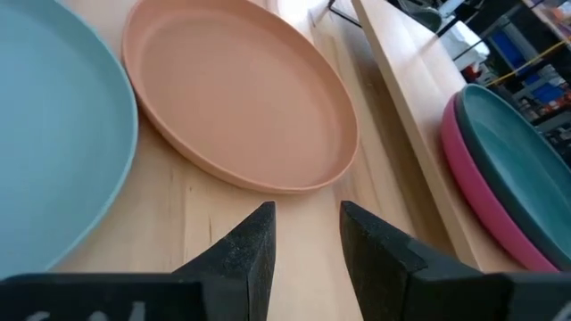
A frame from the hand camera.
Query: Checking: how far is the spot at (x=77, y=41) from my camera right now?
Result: 0.159 metres
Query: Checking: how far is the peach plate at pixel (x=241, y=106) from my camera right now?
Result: 0.219 metres
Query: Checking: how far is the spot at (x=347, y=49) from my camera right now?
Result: 0.372 metres
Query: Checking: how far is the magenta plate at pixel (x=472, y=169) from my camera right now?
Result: 0.203 metres
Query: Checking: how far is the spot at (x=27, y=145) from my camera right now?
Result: 0.132 metres
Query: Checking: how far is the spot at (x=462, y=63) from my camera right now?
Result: 2.202 metres
